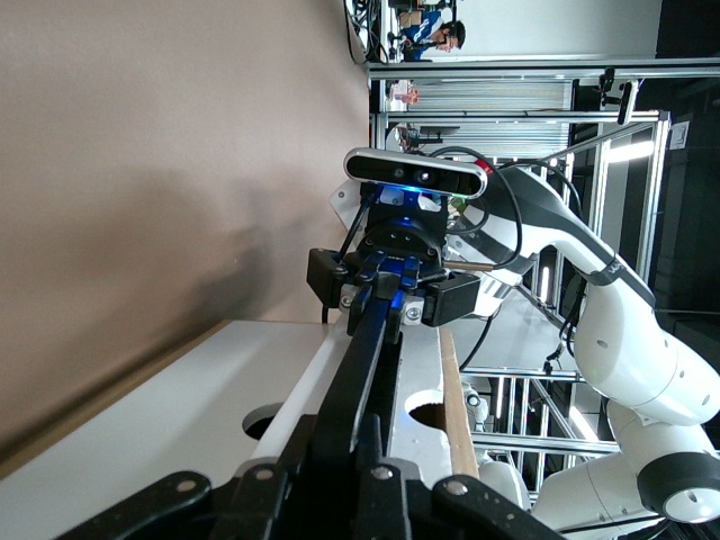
how about the bar at pixel [371, 360], is it farther than 8 centimeters from the camera
[A] Yes [B] No

[A]

how about pixel [385, 116], is it farther than 300 centimeters from the camera
[A] Yes [B] No

[B]

how about pixel [513, 447], is it farther than 60 centimeters from the camera
[A] Yes [B] No

[A]

how about pixel [251, 332], is it farther than 17 centimeters from the camera
[A] No [B] Yes

[B]

how about pixel [392, 379], is it farther than 54 centimeters from the camera
[A] No [B] Yes

[A]

how about pixel [619, 102], is it farther than 300 centimeters from the camera
[A] Yes [B] No

[B]

